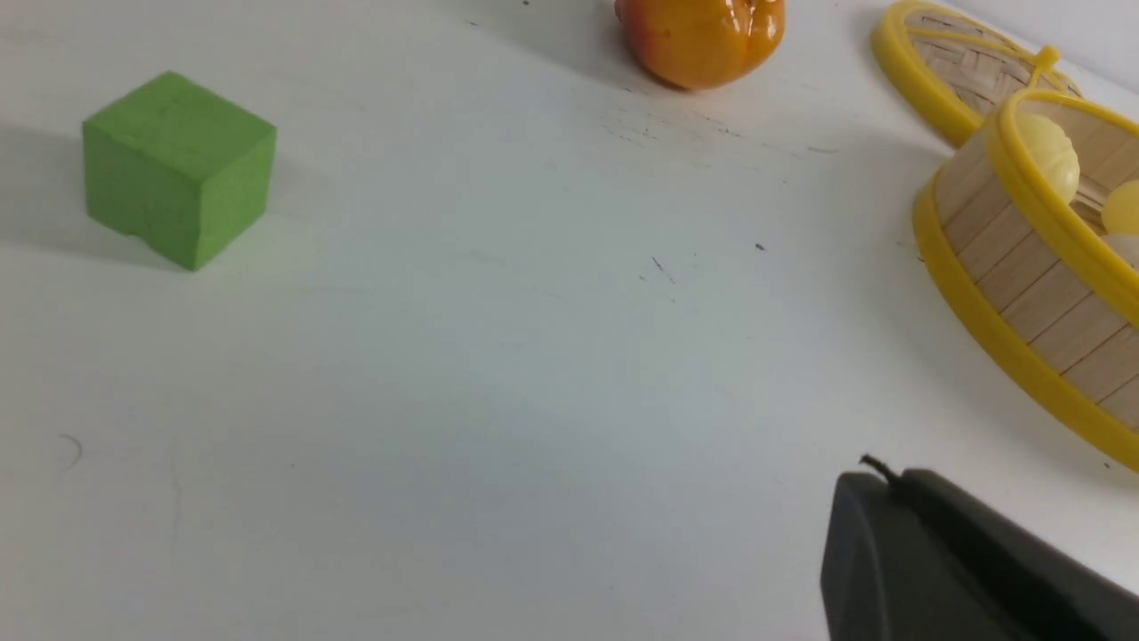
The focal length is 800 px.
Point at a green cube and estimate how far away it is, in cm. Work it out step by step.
Pixel: (177, 169)
Edges: (85, 119), (263, 214)
Size in the image = sqrt((263 - 85)**2 + (214 - 119)**2) = 202 px
True size ~ 5.5 cm
Distance from the camera = focal length * true size / size in the image = 800 * 5.5 / 202 = 21.8 cm
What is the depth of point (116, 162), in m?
0.21
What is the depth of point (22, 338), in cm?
19.9
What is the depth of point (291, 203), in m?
0.26
